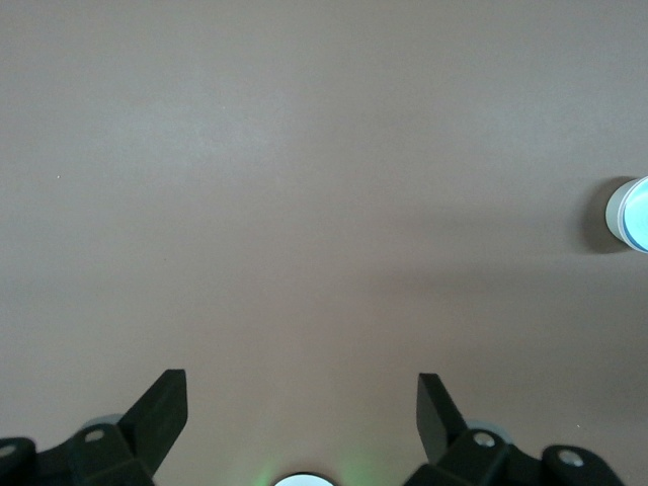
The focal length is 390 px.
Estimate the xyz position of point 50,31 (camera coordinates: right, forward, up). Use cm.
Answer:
(-40.7, 57.2, 31.7)

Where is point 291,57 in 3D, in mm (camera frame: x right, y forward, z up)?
(-53, 574, 280)

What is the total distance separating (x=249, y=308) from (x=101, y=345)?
0.867ft

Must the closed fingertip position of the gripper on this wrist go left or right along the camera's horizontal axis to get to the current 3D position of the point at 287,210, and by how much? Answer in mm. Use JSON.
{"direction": "left", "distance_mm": 52}

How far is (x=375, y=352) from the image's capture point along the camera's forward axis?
65.3cm

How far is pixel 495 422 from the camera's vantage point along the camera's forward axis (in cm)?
66.9

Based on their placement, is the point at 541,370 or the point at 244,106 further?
the point at 541,370

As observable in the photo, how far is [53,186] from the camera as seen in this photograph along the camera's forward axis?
0.614 meters

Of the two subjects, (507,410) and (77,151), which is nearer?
(77,151)

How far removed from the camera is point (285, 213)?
61.5cm

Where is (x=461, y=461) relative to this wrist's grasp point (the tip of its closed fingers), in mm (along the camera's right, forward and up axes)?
(44, -66, 8)

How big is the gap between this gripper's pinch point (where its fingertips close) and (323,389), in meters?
0.533

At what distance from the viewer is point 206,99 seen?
1.924 ft

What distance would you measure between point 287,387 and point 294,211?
0.300 metres

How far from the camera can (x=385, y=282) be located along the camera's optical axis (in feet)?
2.074

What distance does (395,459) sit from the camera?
2.251 ft

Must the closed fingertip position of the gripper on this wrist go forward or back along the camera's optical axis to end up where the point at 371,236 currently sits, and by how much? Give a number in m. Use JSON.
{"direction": "forward", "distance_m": 0.455}

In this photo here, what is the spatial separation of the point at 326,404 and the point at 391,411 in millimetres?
112

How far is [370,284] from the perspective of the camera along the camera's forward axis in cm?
63.3

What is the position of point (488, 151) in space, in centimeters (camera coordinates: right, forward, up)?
(24.5, 59.4, 14.6)

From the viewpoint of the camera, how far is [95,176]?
0.610 metres

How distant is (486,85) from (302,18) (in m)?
0.287

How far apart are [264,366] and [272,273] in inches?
6.34

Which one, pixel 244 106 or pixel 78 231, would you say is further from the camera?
pixel 78 231

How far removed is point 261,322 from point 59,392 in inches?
15.05
